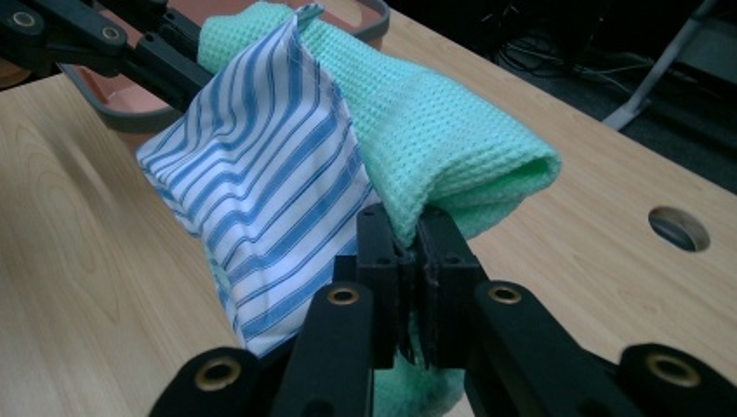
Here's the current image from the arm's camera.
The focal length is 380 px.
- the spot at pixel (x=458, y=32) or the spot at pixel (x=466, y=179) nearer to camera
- the spot at pixel (x=466, y=179)
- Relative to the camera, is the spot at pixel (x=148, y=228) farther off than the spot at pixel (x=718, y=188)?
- nope
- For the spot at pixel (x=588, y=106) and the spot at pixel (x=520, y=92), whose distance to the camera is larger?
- the spot at pixel (x=588, y=106)
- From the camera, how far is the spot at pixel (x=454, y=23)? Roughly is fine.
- about 154cm
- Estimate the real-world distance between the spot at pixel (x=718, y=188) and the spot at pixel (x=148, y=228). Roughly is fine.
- about 52cm
